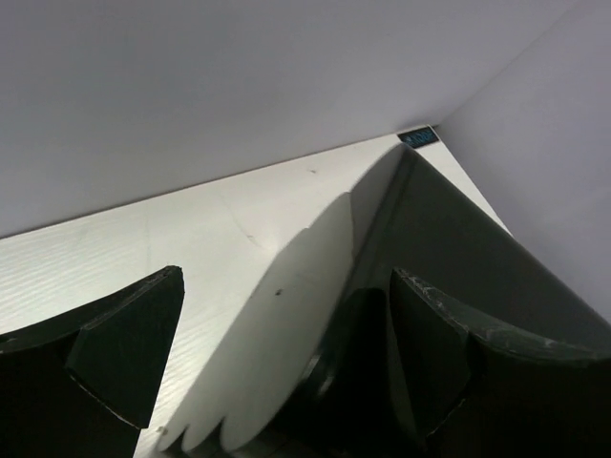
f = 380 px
Please tell me the depth of the white back wall at (239, 76) as seen from the camera. Report lengths in meters. Format: JSON
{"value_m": 0.253}
If you stretched a string from the spot at pixel (272, 419) straight to the small blue label at (420, 137), how long would it be (meters)? Format: JSON
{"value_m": 0.583}
is the spot at pixel (583, 47) more distant from the lens than the black box at (458, 239)
Format: JSON
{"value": true}
What's the 3D distance the white back wall at (239, 76) to the spot at pixel (28, 259) (meters)? Format: JSON
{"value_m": 0.192}
Given the small blue label at (420, 137) and the spot at pixel (28, 259), return the one closer to the camera. Format: JSON
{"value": "spot at pixel (28, 259)"}
How far off is the spot at pixel (112, 433) from whoever took this picture (meters)? Format: JSON
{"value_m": 0.094}
Judge whether the spot at pixel (452, 416) lies more than 0.07 meters away from the camera. Format: JSON
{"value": true}
Depth of the spot at pixel (272, 419) from the viewer (meters)? Format: JSON
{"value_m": 0.104}
